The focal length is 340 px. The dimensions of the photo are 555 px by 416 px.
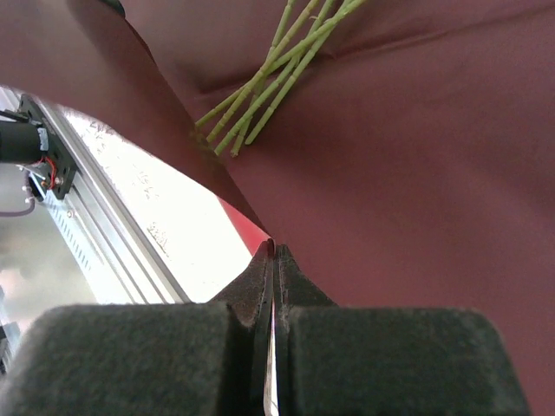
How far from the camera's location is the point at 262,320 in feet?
0.222

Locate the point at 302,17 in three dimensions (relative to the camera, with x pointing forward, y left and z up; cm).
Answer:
(25.4, -1.7, 14.2)

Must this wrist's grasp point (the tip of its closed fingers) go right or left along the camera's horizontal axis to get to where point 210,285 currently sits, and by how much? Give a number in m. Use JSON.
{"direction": "left", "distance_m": 0.068}

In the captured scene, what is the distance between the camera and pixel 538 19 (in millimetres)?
179

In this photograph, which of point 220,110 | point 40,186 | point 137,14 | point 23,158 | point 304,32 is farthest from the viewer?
point 40,186

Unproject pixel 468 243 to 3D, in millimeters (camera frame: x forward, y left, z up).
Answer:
(206, -115, -23)

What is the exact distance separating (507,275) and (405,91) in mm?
127

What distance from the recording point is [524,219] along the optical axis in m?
0.189

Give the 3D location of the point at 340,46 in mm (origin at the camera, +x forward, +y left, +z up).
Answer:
(241, -43, 114)

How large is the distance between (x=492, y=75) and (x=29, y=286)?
76.5cm

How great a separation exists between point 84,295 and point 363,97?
0.490m

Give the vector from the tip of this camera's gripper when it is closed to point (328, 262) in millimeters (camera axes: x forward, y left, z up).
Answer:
(114, -39, -24)

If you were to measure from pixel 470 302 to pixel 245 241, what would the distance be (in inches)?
7.13

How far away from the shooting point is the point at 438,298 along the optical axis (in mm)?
219

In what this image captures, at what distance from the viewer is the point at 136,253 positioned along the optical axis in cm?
41.6

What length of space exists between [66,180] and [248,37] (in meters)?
0.361

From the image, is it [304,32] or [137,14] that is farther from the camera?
[137,14]

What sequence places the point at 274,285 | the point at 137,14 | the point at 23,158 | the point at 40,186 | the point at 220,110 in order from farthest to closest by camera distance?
the point at 40,186
the point at 23,158
the point at 137,14
the point at 220,110
the point at 274,285

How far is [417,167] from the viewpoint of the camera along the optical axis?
22.0 cm

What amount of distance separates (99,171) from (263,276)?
0.426m

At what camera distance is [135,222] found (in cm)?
41.1

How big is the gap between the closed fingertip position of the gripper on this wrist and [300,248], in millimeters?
129

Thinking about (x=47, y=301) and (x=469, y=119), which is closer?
(x=469, y=119)

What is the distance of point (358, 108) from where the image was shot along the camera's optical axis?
0.784ft

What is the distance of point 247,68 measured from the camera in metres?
0.292

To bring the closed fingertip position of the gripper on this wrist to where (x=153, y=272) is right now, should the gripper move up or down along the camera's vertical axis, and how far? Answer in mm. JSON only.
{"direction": "down", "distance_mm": 58}

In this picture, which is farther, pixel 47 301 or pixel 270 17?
pixel 47 301
